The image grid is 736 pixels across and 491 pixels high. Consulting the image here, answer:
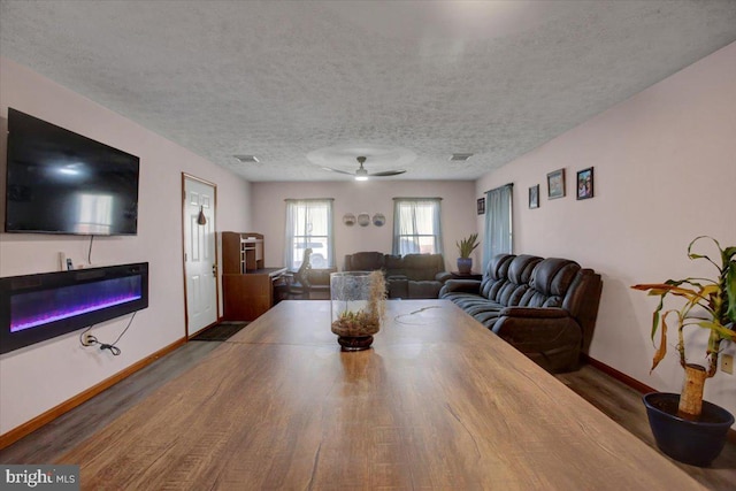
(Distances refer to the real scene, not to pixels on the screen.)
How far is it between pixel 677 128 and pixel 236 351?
3.24 meters

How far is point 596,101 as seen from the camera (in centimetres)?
275

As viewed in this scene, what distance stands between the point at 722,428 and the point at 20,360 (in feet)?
13.7

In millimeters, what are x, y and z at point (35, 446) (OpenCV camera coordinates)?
(-2088, 1262, 2021)

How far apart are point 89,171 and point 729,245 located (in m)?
4.48

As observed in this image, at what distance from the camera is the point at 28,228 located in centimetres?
205

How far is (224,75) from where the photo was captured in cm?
223

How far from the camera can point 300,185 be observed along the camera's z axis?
249 inches

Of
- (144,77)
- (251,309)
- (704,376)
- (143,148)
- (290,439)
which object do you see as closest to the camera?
(290,439)

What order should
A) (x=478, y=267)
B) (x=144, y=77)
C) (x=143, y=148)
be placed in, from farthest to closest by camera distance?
(x=478, y=267), (x=143, y=148), (x=144, y=77)

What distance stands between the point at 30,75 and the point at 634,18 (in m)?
3.71

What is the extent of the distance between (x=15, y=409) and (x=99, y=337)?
0.72m

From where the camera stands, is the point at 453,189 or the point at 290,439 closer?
the point at 290,439

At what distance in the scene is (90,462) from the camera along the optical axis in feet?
2.22

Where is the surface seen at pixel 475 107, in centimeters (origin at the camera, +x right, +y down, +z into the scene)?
(94, -120, 281)

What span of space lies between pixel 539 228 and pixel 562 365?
1.78 meters

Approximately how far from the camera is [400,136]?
3.50m

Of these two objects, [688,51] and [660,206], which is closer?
[688,51]

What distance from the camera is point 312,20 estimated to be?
169 centimetres

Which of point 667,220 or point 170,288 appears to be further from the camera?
point 170,288

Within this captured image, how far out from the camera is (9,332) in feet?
6.50

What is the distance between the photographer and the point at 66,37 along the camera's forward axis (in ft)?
5.98

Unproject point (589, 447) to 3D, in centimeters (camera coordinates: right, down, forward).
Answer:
(50, 45, 72)
